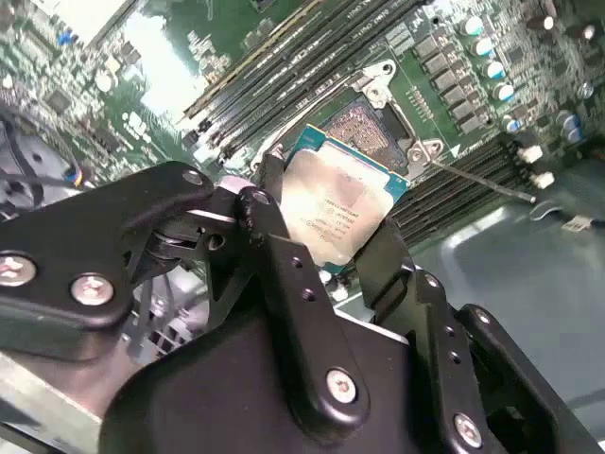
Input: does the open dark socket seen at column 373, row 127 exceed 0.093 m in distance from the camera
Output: yes
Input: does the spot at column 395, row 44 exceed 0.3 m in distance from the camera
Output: no
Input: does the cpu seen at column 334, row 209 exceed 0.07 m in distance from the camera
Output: yes
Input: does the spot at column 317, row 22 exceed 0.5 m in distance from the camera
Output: no
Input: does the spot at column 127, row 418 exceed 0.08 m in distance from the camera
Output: no
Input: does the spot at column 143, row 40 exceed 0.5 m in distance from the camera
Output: no
